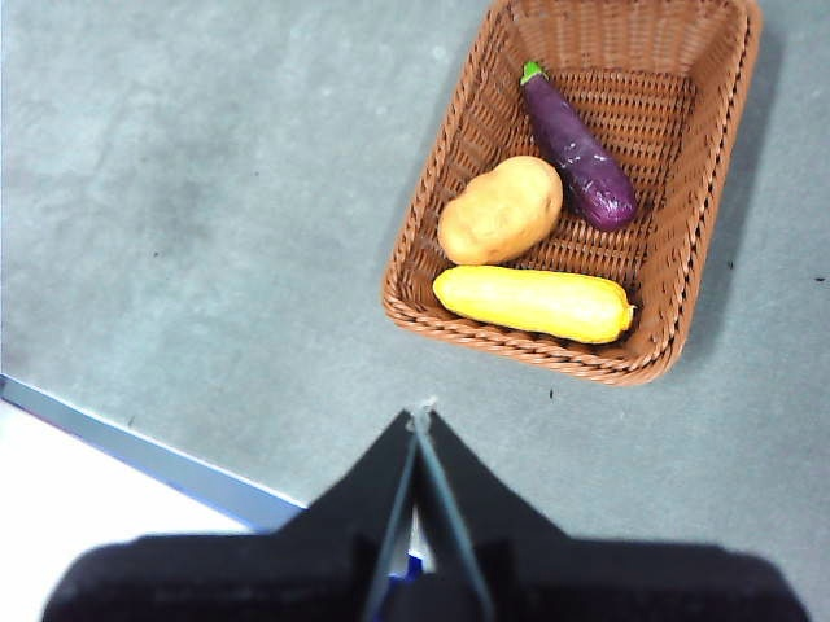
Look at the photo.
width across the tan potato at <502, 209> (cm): 5.9
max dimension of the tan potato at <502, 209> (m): 0.091
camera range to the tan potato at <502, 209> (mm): 381
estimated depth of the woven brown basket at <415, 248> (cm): 40.3
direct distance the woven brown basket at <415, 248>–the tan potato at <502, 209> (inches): 2.6
